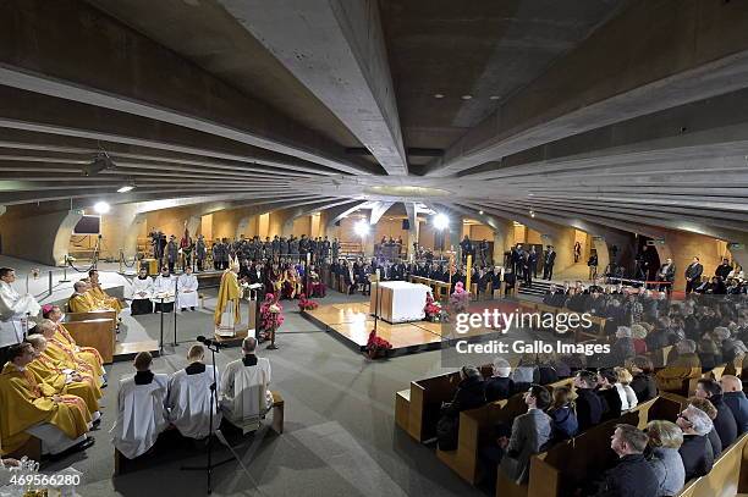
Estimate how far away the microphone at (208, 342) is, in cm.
456.6
